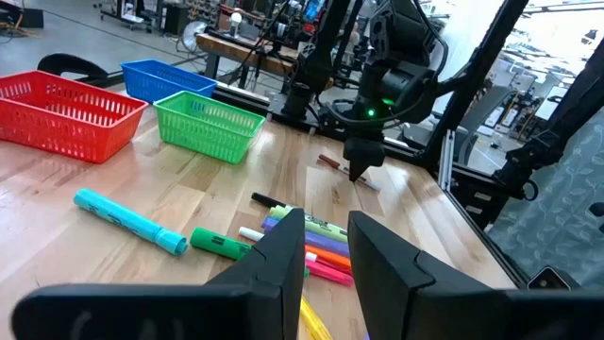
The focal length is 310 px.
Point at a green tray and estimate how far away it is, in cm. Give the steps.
Position in the image: (209, 127)
Opposite edges: (157, 110), (250, 140)
Span in pixels = √((250 - 157)² + (140 - 110)²) = 98 px
True span ≈ 14.3 cm
Distance = focal length × true span / span in pixels = 310 × 14.3 / 98 = 45.2 cm
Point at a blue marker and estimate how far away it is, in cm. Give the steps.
Position in the image: (95, 203)
Opposite edges: (75, 194), (185, 248)
Span in pixels = √((185 - 75)² + (248 - 194)²) = 123 px
True span ≈ 12.4 cm
Distance = focal length × true span / span in pixels = 310 × 12.4 / 123 = 31.3 cm
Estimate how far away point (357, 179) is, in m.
0.599
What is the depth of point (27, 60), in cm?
209.9
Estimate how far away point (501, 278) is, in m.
0.445
